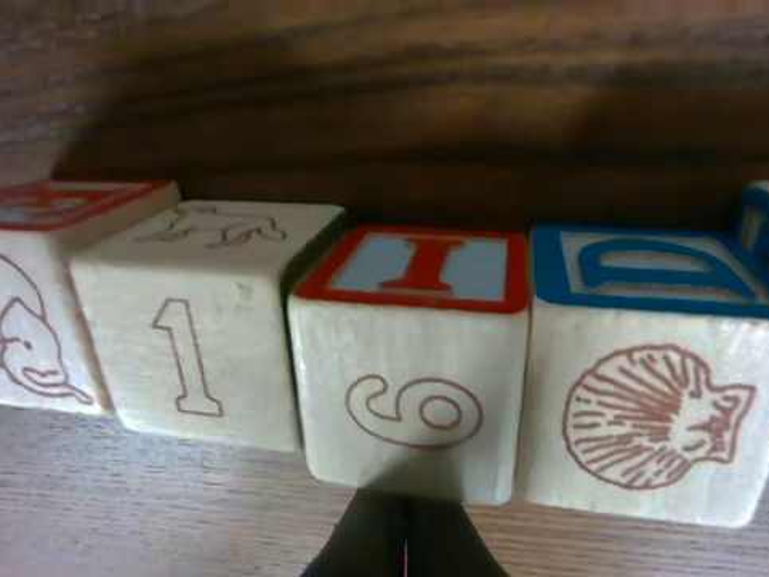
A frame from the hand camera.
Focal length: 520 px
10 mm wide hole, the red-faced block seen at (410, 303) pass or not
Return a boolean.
False
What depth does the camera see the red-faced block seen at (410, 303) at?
60 mm.
